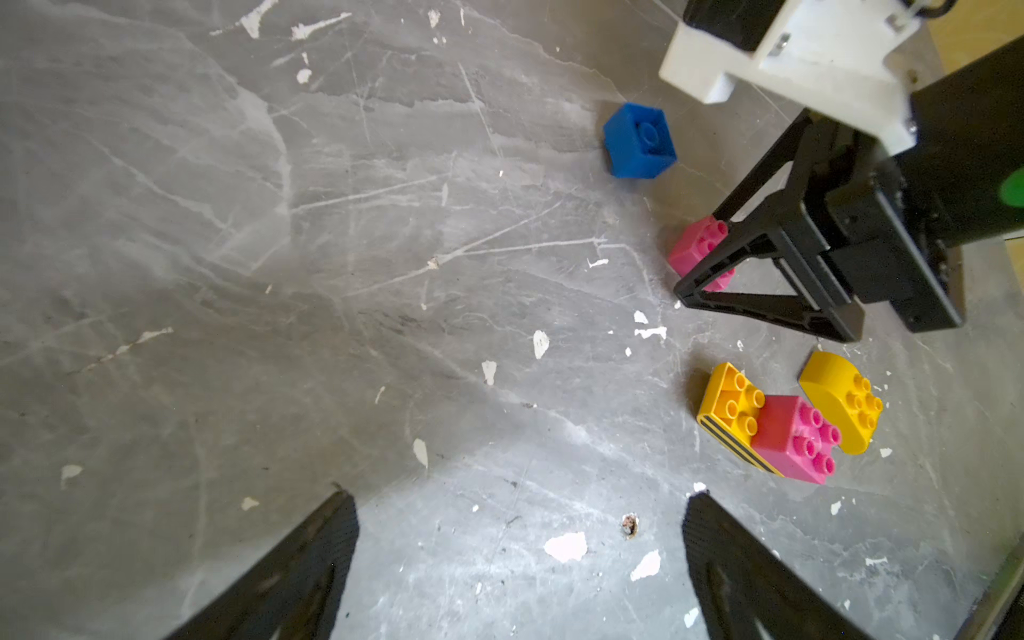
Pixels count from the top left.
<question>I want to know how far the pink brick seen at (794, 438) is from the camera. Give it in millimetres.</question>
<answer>181 mm</answer>
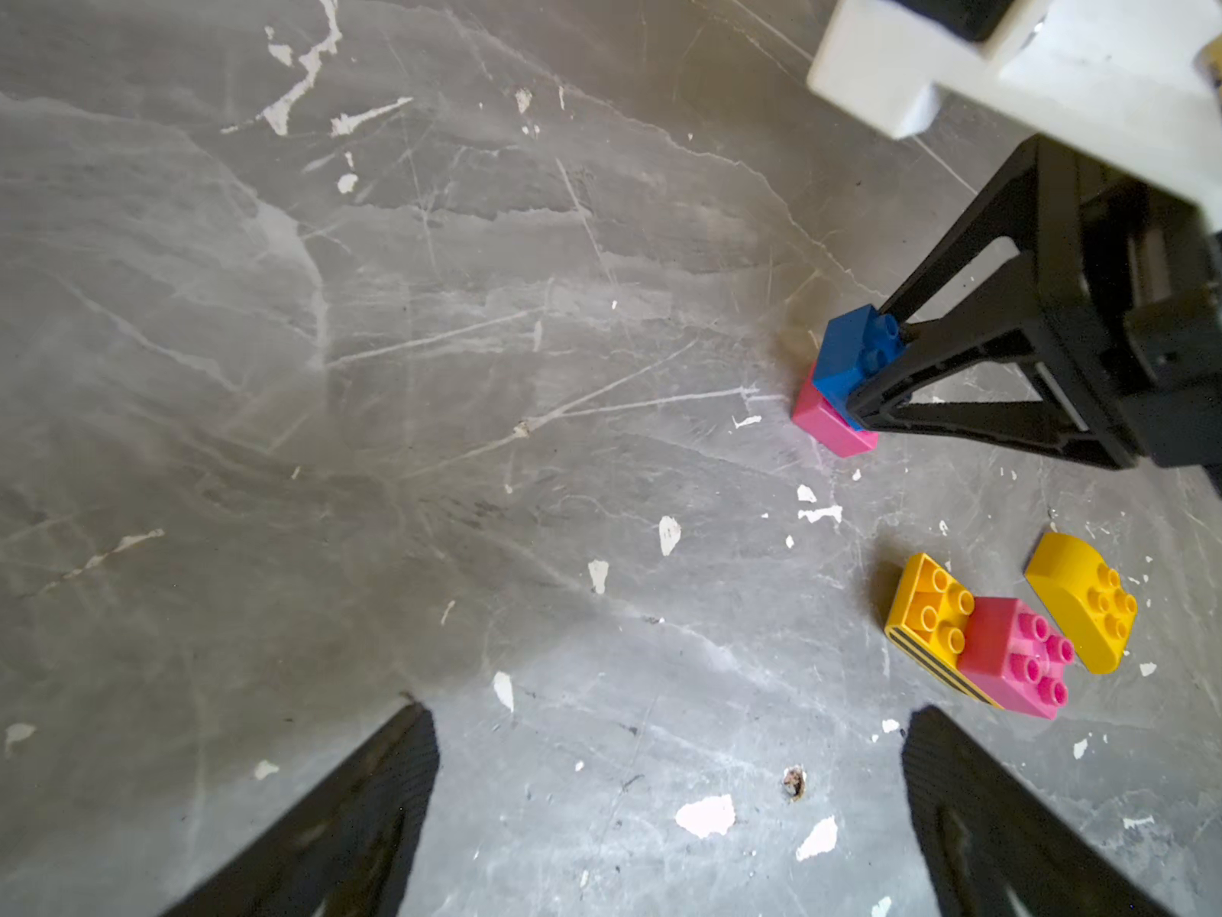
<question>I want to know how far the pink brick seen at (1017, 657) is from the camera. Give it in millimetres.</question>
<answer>193 mm</answer>
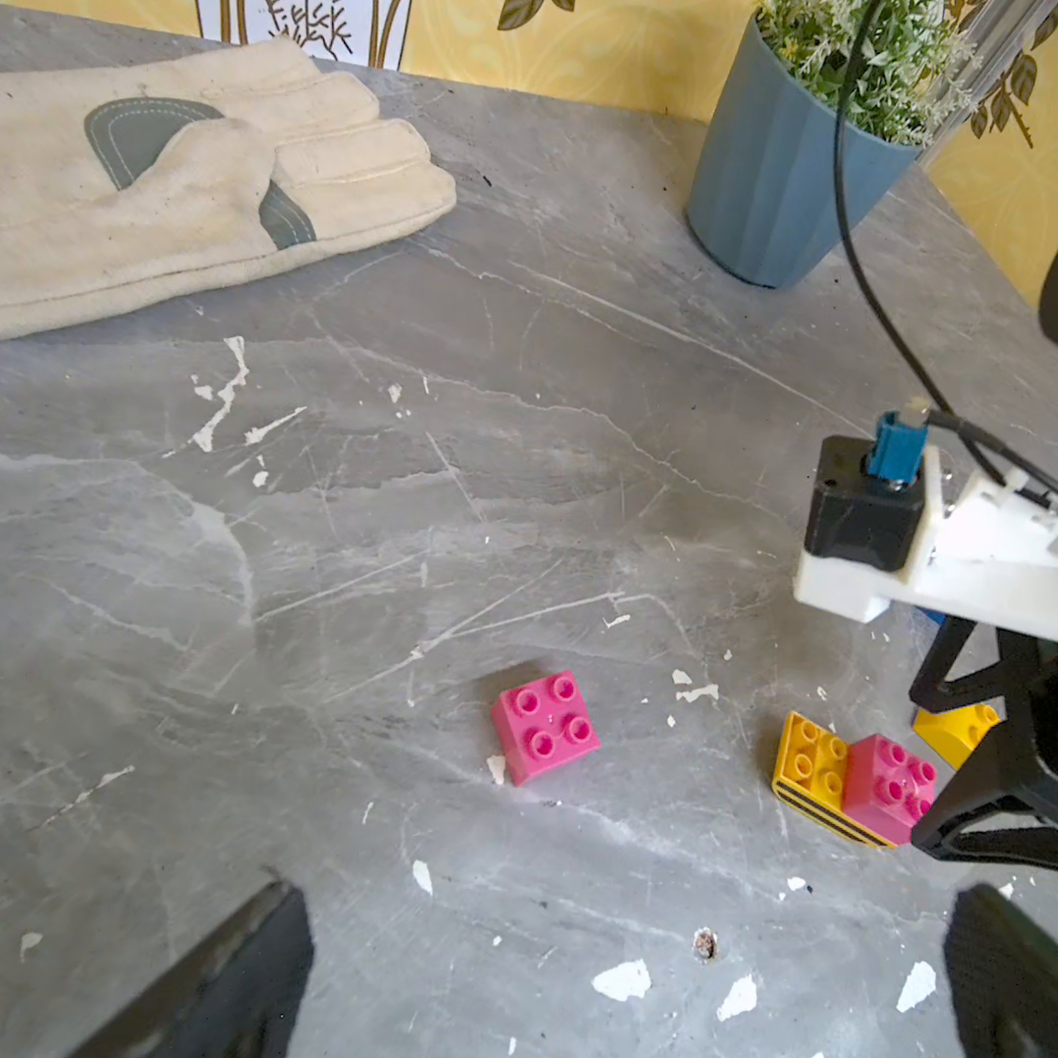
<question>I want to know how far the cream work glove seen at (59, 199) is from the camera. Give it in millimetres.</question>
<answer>282 mm</answer>
